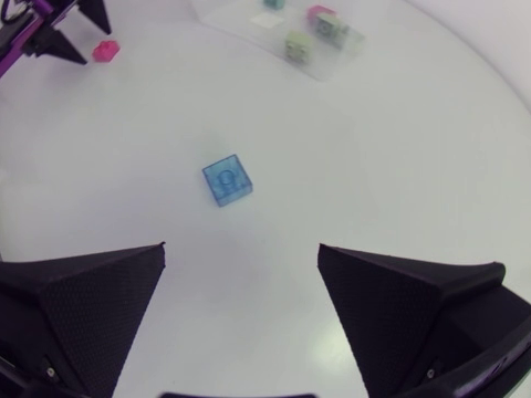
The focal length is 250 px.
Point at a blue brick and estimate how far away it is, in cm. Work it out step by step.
Location: (226, 175)
Endpoints: (219, 162), (237, 198)
Span in the image = √((237 − 219)² + (198 − 162)²) = 40 px
Physical span ≈ 3.4 cm
Distance = focal length × physical span / span in the image = 250 × 3.4 / 40 = 21.2 cm
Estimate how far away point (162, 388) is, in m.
0.16
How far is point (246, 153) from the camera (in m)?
0.24
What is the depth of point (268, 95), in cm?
26.0
